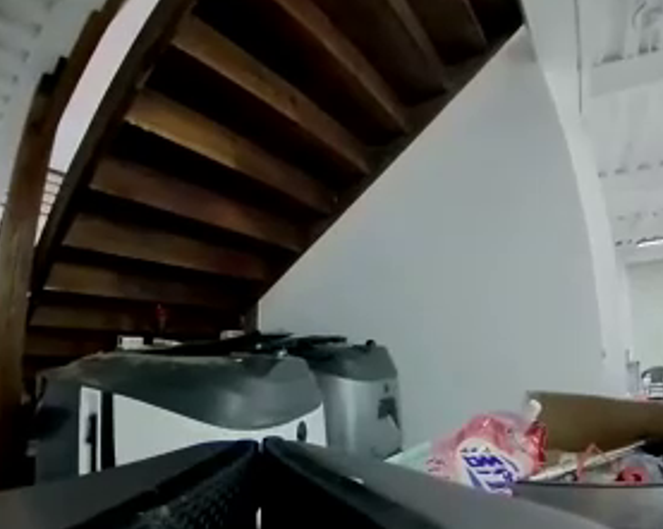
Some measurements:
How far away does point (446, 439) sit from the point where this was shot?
approximately 58.1cm

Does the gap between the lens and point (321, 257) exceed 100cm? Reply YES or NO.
YES

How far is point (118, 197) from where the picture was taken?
approximately 125.1cm

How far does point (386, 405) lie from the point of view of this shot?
approximately 146.2cm

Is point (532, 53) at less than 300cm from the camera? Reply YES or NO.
YES

